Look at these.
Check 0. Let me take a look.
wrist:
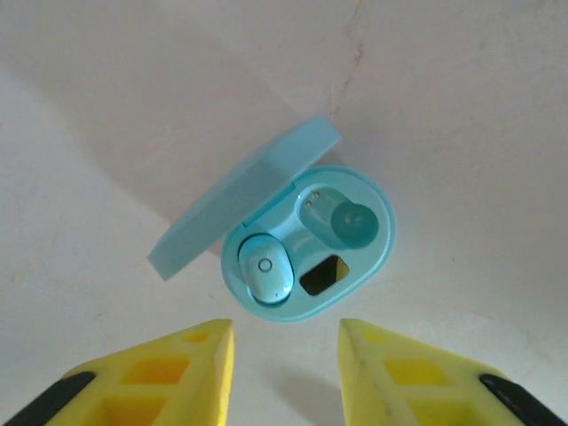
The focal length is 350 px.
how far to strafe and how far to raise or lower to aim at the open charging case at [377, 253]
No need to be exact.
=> 0.03 m right, then 0.01 m up
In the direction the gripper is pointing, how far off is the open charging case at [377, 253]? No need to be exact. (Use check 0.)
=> 0.02 m
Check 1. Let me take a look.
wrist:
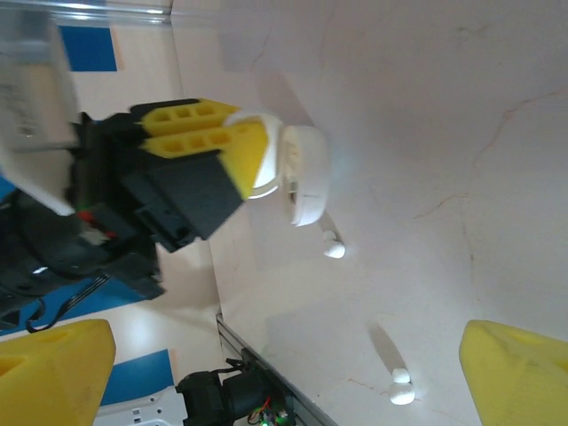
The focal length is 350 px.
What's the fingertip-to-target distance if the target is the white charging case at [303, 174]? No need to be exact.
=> 0.09 m
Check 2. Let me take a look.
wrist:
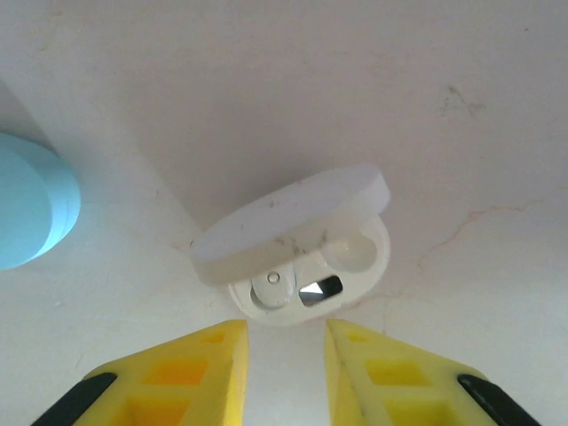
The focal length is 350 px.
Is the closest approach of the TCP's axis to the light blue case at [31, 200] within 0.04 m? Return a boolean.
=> false
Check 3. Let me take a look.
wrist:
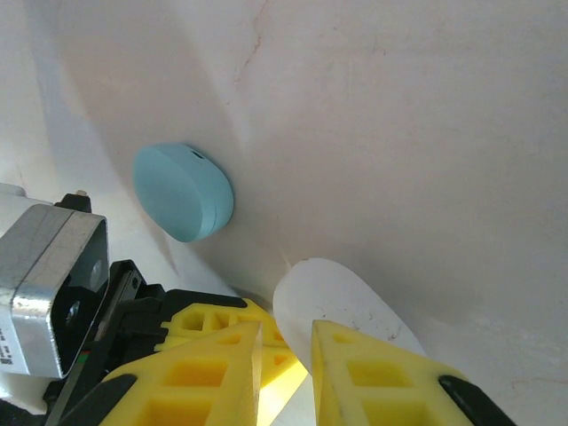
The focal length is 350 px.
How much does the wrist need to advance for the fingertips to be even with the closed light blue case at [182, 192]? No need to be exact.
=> 0.08 m
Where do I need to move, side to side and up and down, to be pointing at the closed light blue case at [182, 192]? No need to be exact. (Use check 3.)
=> 0.05 m left, then 0.01 m up
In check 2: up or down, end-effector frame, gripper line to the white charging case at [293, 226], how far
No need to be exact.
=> 0.03 m up
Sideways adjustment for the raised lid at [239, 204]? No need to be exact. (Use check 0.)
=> 0.01 m left
